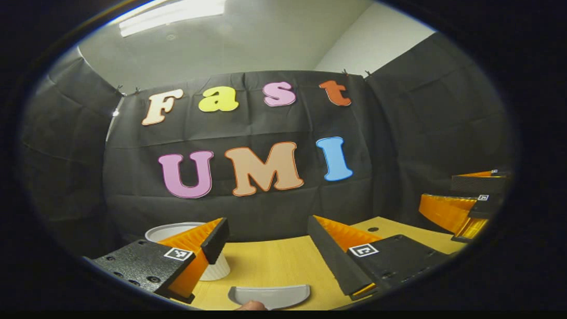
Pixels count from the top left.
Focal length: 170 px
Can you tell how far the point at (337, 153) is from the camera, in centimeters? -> 67.1
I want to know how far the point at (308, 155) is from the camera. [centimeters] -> 65.1
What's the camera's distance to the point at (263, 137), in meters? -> 0.624
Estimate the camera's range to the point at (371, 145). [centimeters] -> 73.7
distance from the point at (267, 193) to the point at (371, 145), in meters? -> 0.553
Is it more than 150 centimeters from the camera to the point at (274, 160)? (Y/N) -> N
